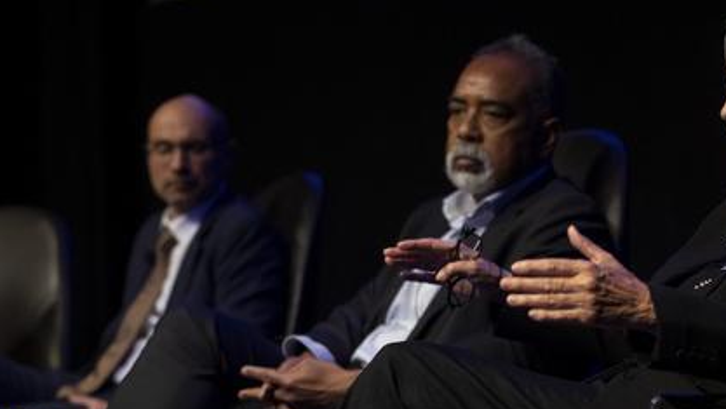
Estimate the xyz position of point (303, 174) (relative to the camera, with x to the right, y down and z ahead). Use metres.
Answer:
(-0.15, -0.07, 8.98)

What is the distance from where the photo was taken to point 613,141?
24.8 feet

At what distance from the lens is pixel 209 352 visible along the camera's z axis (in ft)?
22.5

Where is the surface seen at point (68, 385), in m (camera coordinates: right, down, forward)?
(-0.76, 0.46, 9.26)

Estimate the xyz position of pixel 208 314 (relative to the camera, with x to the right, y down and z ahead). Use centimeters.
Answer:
(-30, 21, 697)

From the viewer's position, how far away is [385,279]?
7.90 m

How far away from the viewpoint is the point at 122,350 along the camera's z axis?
910cm

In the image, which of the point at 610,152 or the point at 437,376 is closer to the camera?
the point at 437,376

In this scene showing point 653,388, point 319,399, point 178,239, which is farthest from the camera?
point 178,239

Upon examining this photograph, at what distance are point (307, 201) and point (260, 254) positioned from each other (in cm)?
20

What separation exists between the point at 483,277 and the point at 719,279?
37cm

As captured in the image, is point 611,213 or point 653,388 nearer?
point 653,388

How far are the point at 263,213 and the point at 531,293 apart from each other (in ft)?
14.3

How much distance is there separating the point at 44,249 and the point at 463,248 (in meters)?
4.36

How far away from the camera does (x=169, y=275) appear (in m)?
9.36

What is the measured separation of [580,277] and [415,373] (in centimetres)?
101

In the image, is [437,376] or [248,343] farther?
[248,343]

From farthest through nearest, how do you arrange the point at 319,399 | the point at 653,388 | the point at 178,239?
the point at 178,239, the point at 319,399, the point at 653,388

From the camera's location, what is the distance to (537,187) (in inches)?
291

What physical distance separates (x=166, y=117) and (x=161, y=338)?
2829mm

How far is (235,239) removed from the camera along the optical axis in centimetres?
885

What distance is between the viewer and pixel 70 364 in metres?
10.1

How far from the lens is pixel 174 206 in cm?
952
